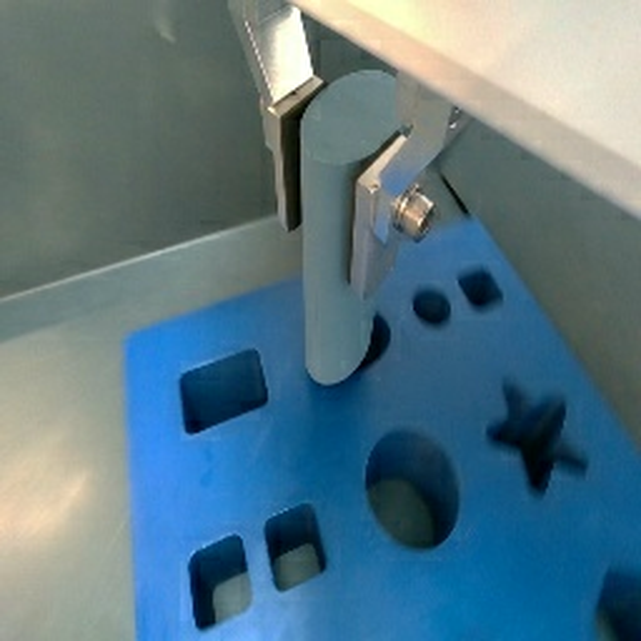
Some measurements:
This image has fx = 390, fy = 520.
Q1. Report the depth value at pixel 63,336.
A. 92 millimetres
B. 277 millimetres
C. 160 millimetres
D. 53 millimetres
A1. B.

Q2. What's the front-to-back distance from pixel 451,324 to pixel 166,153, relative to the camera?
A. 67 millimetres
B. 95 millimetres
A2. A.

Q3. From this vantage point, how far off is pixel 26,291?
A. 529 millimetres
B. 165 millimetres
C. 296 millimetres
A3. C.

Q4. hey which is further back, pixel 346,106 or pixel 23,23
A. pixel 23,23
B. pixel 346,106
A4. A.

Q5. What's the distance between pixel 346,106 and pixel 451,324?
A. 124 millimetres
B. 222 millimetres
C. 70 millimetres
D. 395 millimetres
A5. A.

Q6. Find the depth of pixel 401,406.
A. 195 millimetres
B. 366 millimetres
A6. A.

